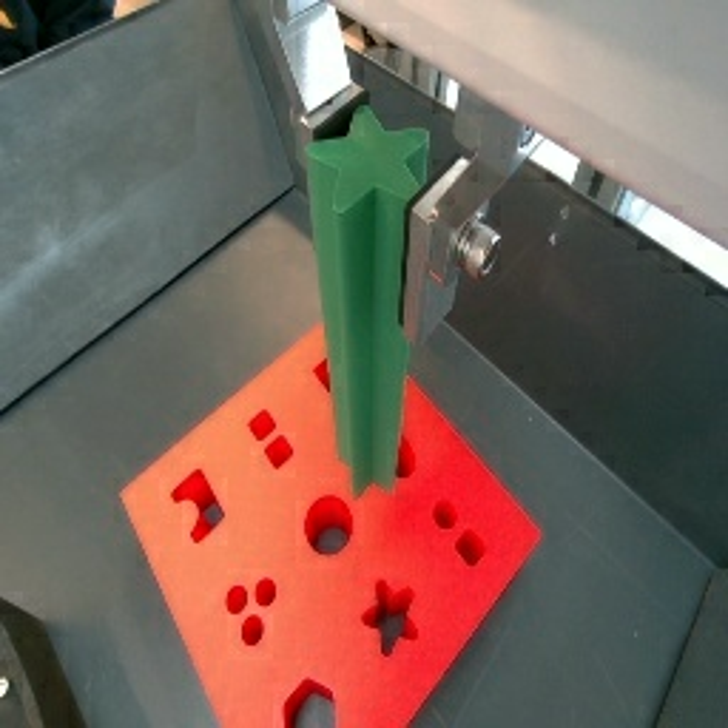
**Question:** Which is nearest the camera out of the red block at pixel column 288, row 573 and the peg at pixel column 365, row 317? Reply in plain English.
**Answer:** Between the peg at pixel column 365, row 317 and the red block at pixel column 288, row 573, the nearer to the camera turns out to be the peg.

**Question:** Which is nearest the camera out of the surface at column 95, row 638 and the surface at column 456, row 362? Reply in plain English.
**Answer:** Between the surface at column 456, row 362 and the surface at column 95, row 638, the nearer to the camera turns out to be the surface at column 95, row 638.

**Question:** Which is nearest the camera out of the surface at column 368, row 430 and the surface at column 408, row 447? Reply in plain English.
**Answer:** Between the surface at column 408, row 447 and the surface at column 368, row 430, the nearer to the camera turns out to be the surface at column 368, row 430.

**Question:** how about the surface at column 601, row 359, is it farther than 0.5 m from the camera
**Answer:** No.

